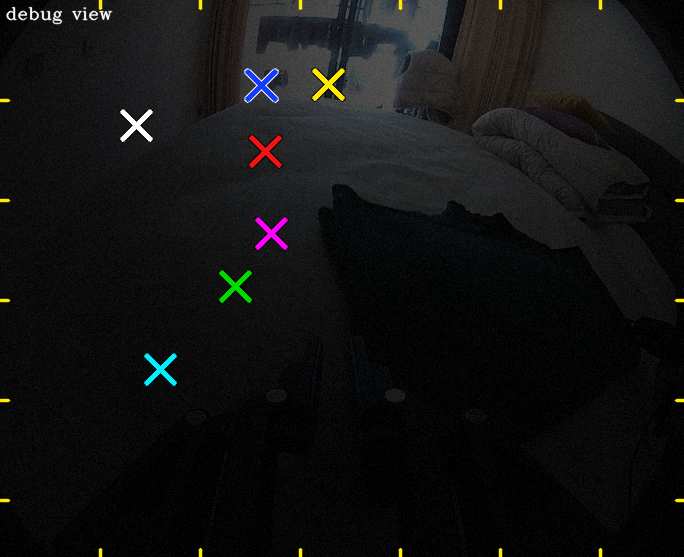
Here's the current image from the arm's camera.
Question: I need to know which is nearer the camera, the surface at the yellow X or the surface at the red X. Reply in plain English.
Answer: Of the two, the surface at the yellow X and the surface at the red X, the one nearest the camera is the surface at the red X.

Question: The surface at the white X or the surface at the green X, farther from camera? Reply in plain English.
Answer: Of the surface at the white X and the surface at the green X, the one with the larger depth is the surface at the white X.

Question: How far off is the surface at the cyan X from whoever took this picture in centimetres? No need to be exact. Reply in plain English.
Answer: The camera sees the surface at the cyan X at a depth of 13cm.

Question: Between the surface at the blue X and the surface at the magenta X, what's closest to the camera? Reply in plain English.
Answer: In this photo, of the surface at the blue X and the surface at the magenta X, the one closer to the camera is the surface at the magenta X.

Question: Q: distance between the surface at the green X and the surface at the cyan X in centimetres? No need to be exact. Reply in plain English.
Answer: The distance from the surface at the green X to the surface at the cyan X is 8cm.

